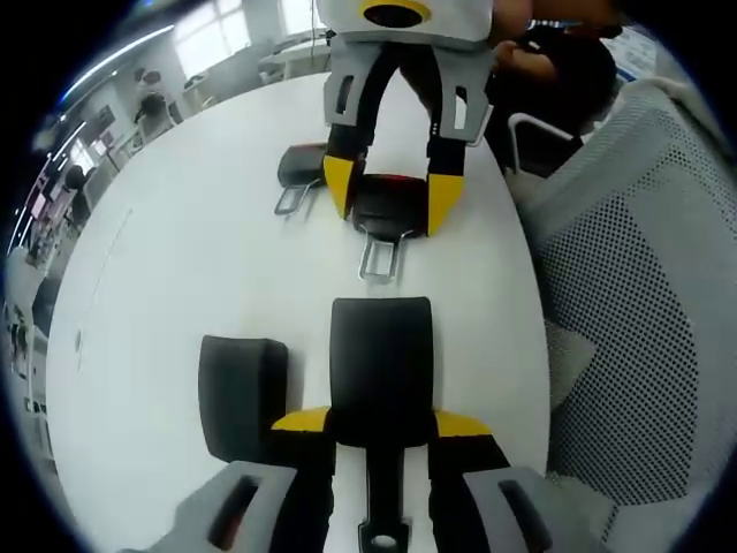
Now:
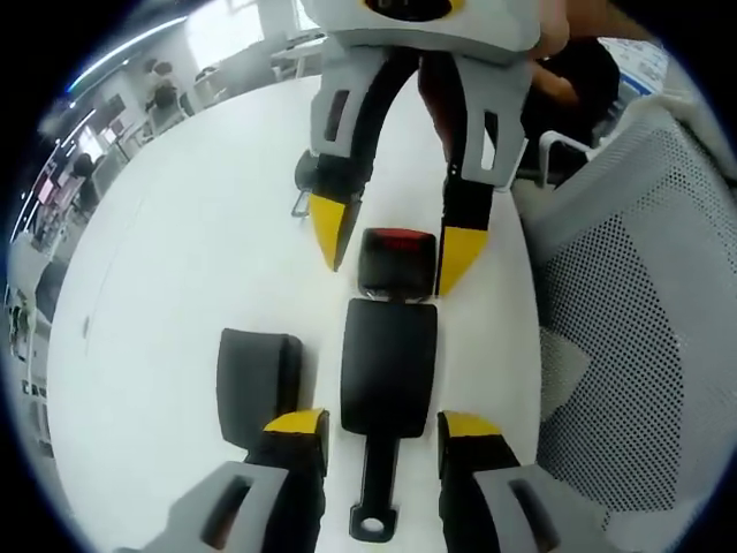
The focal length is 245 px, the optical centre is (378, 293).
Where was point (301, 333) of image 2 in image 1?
[284, 337]
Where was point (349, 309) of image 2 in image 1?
[334, 309]
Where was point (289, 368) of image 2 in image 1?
[272, 374]
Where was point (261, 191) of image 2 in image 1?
[245, 192]
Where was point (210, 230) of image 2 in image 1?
[194, 235]
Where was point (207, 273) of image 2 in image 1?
[192, 278]
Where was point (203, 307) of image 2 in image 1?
[187, 313]
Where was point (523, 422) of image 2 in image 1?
[531, 421]
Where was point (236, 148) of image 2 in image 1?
[221, 151]
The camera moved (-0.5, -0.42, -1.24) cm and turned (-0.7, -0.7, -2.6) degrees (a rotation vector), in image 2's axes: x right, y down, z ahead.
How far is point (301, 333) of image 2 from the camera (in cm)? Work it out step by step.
Same point in image 1: (284, 337)
Lens distortion: small
With the camera's turn undone = (284, 337) rotated by (0.7, 0.7, 2.6) degrees = (286, 330)
Parallax in x = 286 - 301 = -15 px
Pixels from centre = 286 - 378 = -92 px
Depth = (focal length * move right - pixels from centre * move ahead) / parallax = (245 * (-0.5) - (-92) * (-1.24)) / (-15) = (-122.5 - 114.08) / (-15) = -236.58 / (-15) = 15.8 cm
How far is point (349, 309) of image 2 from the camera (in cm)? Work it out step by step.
Same point in image 1: (334, 309)
Lens distortion: small
With the camera's turn undone = (334, 309) rotated by (0.7, 0.7, 2.6) degrees = (337, 304)
Parallax in x = 337 - 349 = -12 px
Pixels from centre = 337 - 378 = -41 px
Depth = (focal length * move right - pixels from centre * move ahead) / parallax = (245 * (-0.5) - (-41) * (-1.24)) / (-12) = (-122.5 - 50.84) / (-12) = -173.34 / (-12) = 14.4 cm
